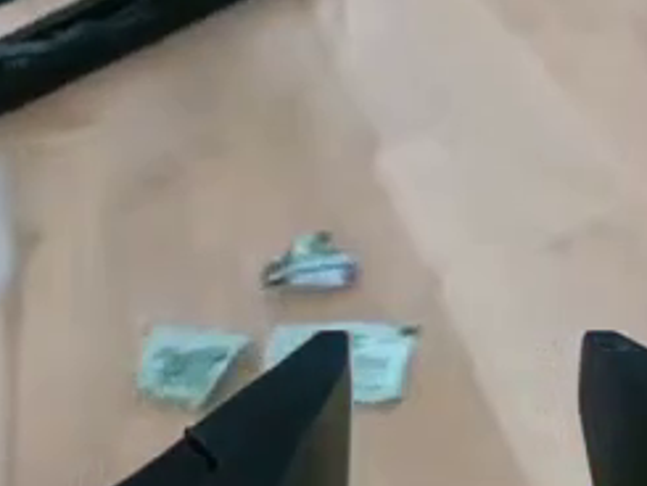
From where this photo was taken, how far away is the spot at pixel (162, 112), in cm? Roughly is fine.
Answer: 50 cm or so.
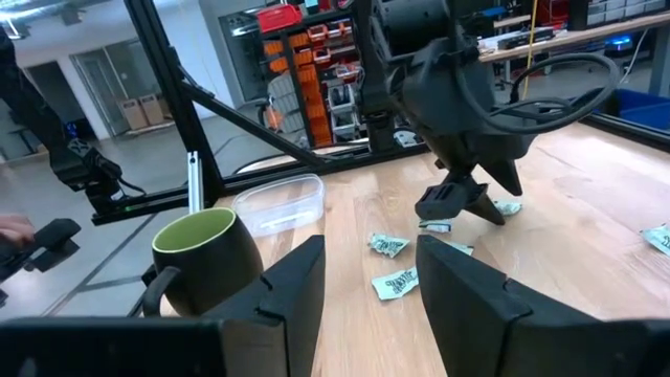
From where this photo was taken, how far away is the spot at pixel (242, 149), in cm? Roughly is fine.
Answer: 371 cm or so.
